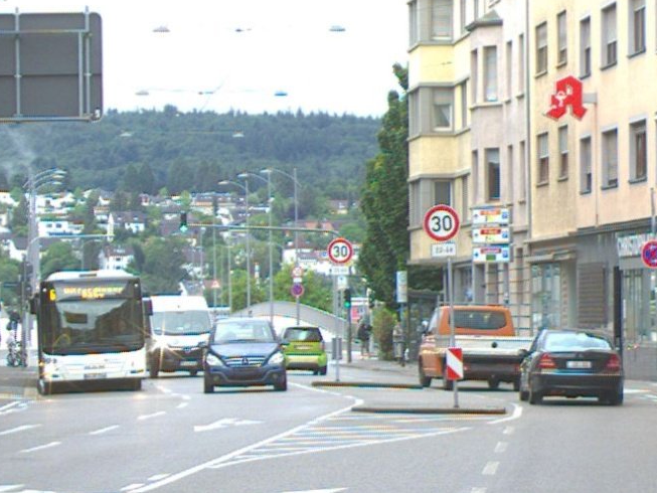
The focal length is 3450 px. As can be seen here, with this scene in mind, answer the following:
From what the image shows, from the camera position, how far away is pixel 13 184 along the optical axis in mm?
77890

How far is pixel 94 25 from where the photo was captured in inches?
2244

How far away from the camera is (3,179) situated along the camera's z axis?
74200 millimetres

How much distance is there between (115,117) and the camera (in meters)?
56.8

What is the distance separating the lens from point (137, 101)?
187 ft
